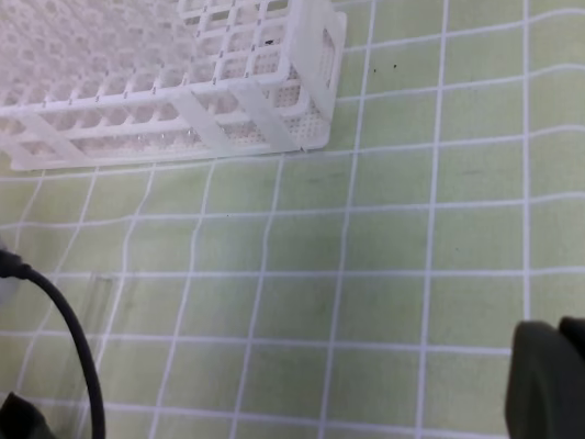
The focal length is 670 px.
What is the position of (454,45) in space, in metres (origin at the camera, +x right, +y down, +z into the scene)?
(0.097, -0.104, 0.402)

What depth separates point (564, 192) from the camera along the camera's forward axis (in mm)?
334

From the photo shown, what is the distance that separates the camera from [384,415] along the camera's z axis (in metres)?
0.316

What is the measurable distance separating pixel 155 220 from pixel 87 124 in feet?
0.253

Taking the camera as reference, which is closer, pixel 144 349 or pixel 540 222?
pixel 540 222

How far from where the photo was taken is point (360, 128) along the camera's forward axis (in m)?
0.399

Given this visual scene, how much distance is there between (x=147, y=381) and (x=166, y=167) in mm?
143

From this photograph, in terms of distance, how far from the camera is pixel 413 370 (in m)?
0.321

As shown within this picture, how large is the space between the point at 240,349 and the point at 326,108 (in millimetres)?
151

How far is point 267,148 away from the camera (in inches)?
16.17

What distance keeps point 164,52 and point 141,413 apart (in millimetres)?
205

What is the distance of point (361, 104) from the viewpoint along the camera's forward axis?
40.7 centimetres

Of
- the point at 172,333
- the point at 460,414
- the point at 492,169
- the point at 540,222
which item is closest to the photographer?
the point at 460,414

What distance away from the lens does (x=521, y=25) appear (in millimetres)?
391

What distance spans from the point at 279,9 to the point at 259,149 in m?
0.084

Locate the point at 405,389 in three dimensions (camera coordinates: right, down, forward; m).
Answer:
(0.054, 0.081, 0.318)

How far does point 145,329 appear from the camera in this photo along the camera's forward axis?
1.269 ft

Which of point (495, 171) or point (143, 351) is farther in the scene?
point (143, 351)

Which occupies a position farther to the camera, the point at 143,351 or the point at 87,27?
the point at 87,27

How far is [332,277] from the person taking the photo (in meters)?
0.360

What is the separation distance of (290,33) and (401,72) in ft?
0.270

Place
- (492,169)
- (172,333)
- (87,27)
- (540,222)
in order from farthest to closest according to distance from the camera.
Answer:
(87,27), (172,333), (492,169), (540,222)

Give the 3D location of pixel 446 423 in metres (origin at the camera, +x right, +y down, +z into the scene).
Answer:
(0.070, 0.093, 0.304)
